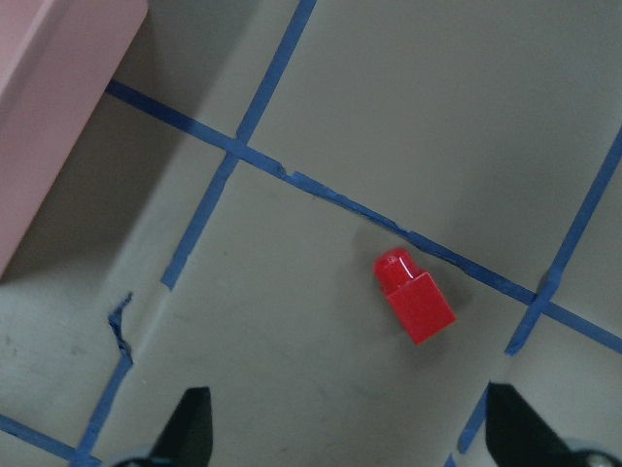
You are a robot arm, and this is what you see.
Estimate the distance from the camera to pixel 136,246. I need it in m. Roughly is fine. Just the number.
0.30

Estimate the distance from the camera to pixel 568,182. I need it in m. Roughly is fine. Just the number.
0.31

Estimate the distance from the camera to pixel 574,105. I need it in m. Roughly is fine. Just the number.
0.31

Estimate the distance from the camera to pixel 377,441. I need it in m. Roughly is fine. Just the number.
0.32

